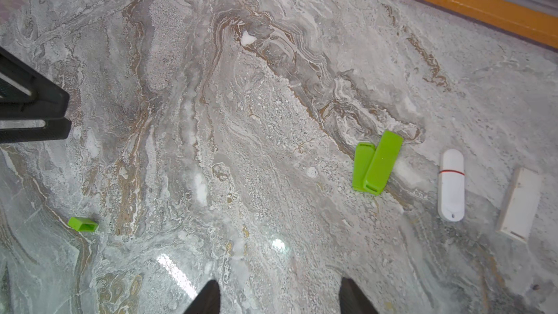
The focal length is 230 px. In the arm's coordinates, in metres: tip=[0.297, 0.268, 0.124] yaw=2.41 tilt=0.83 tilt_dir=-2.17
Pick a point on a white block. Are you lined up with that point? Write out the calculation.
White block: pixel (514, 220)
Going straight down, the gripper lands at: (297, 273)
Error right in the image ≈ 0.171 m
Error up in the image ≈ 0.038 m
Image right, in the arm's axes = (cos(yaw), sin(yaw)) = (cos(2.41), sin(2.41)) = (-0.744, 0.668)
Image up, in the arm's axes = (-sin(yaw), cos(yaw)) = (-0.668, -0.744)
Move = error right · image right + error up · image up = 0.171 · (-0.744, 0.668) + 0.038 · (-0.668, -0.744) = (-0.153, 0.086) m
Goal = tip + move = (0.297, 0.268) + (-0.153, 0.086) = (0.144, 0.354) m
Distance to move = √((-0.153)² + 0.086²) = 0.176 m
Lined up (within 0.02 m)? 0.176 ≥ 0.02, so no
